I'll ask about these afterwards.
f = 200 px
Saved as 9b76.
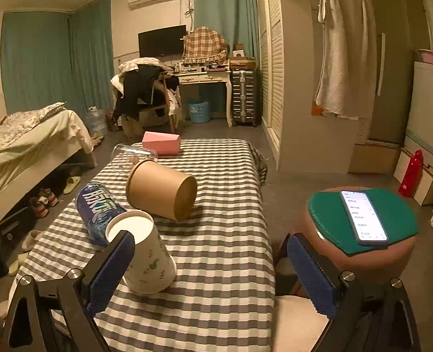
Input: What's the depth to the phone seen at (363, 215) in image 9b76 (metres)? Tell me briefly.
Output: 0.32 meters or so.
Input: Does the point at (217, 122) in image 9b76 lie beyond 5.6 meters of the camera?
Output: no
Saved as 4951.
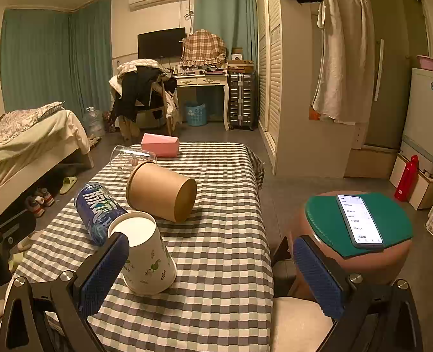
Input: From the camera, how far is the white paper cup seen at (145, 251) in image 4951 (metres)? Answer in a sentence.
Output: It's roughly 0.17 meters from the lens.
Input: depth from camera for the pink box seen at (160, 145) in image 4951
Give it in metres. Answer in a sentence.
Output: It's about 0.50 meters away.
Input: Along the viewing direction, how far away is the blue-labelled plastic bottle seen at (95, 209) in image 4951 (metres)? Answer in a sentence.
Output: I'd estimate 0.23 meters.
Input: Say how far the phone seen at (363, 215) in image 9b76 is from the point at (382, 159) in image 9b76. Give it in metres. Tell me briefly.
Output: roughly 1.47 meters
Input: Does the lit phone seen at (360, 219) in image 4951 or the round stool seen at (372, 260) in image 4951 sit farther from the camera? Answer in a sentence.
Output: It's the lit phone.
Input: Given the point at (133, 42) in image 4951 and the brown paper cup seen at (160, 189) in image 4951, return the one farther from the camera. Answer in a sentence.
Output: I'd go with the point at (133, 42) in image 4951.
